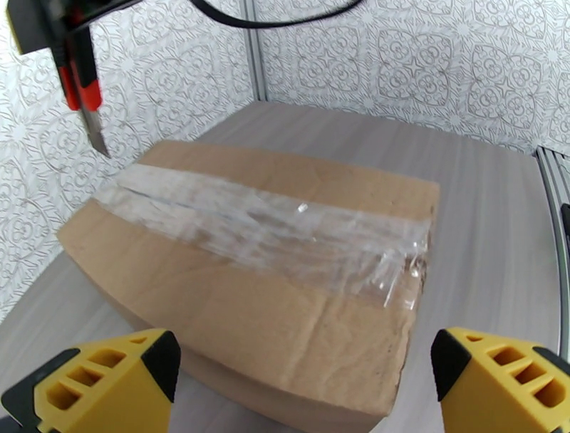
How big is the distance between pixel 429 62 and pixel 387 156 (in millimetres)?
263

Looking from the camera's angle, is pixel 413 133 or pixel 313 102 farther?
pixel 313 102

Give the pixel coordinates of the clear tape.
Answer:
(271,227)

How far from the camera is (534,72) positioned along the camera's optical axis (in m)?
0.41

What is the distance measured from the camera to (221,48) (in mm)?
634

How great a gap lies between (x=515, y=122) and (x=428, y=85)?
0.22 meters

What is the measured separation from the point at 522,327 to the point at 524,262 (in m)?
0.10

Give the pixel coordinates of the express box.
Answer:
[286,249]

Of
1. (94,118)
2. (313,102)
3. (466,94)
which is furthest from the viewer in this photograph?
(313,102)

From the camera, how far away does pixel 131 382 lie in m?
0.06

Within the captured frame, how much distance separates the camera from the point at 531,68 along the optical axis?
410 mm

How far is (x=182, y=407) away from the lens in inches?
8.30

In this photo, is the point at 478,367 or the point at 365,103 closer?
the point at 478,367

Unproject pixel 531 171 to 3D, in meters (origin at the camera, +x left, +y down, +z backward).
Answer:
(-0.437, -0.067, -0.427)

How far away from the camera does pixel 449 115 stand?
583mm

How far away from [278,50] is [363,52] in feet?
0.74

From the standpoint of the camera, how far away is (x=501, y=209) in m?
0.36

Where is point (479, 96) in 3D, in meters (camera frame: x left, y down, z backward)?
(-0.388, -0.236, -0.519)

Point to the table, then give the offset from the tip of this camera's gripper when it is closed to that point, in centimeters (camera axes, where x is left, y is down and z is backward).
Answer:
(485, 235), offset (-24.0, -1.1, -24.1)

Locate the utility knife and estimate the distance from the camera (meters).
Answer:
[85, 107], 0.137 meters

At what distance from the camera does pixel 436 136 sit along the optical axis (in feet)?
1.74
